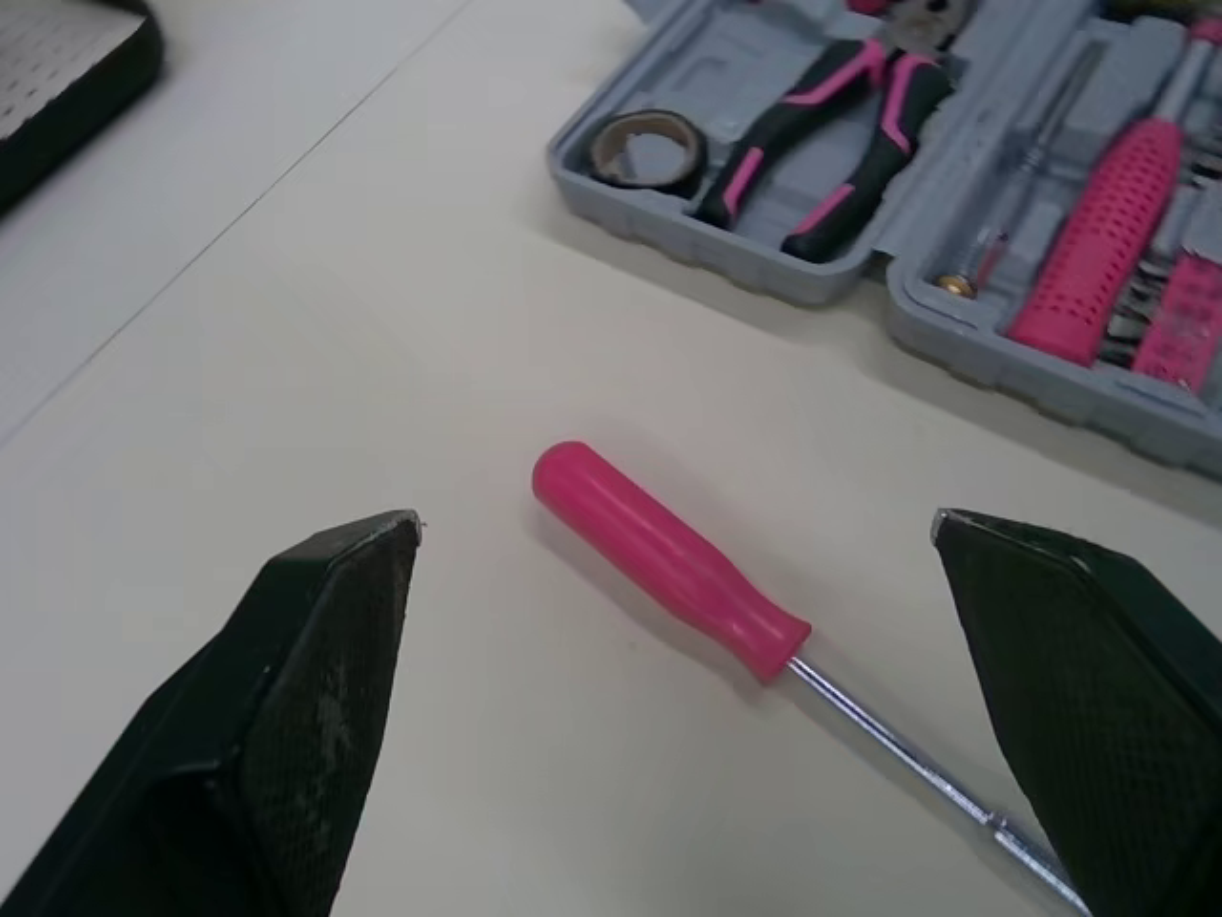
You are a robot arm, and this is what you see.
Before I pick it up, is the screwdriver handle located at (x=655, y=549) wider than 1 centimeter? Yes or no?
yes

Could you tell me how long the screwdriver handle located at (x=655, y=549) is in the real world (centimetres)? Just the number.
8.4

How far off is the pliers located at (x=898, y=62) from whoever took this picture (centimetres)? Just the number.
25.9

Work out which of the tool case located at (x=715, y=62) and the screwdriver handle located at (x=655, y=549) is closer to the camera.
screwdriver handle

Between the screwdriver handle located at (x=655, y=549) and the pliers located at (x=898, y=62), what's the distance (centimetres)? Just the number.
19.6

